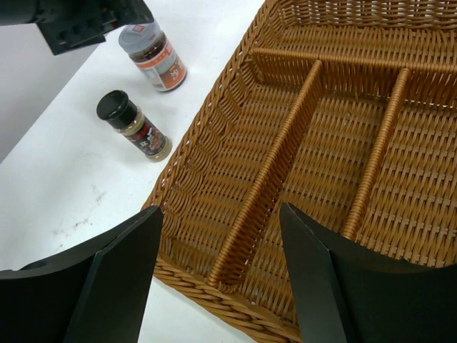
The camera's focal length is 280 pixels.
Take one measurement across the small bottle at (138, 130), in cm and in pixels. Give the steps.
Physical span ≈ 10.9 cm
Edge pixels: (104, 96), (165, 157)
Span in pixels = √((165 - 104)² + (157 - 96)²) = 86 px
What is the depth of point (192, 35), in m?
0.50
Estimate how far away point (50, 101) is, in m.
0.62
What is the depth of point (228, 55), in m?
0.44
